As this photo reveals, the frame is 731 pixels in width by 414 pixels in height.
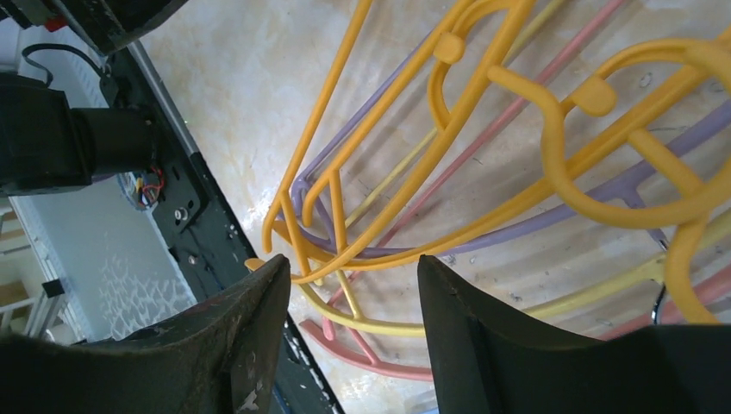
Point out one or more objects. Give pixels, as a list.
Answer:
- orange hanger [449,47]

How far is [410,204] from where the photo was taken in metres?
0.234

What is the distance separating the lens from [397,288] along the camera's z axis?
255mm

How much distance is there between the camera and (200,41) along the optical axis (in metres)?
0.317

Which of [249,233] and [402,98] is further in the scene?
[249,233]

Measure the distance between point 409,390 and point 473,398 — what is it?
0.694 ft

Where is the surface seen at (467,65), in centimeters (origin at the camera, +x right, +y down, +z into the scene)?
(5.4, -7.7, 19.8)

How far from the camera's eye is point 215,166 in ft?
1.124

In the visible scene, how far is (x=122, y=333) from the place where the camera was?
544 mm

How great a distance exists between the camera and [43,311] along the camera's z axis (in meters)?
0.680

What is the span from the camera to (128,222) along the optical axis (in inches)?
18.02

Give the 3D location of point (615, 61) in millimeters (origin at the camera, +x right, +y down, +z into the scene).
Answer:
(101, -60, 150)

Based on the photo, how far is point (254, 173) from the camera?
313 millimetres

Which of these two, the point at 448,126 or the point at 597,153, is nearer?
the point at 597,153

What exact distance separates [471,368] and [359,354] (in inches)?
8.82

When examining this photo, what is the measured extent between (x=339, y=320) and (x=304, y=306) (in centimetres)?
6.2

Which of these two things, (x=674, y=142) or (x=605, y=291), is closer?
(x=674, y=142)

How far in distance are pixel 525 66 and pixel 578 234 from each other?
8.7cm
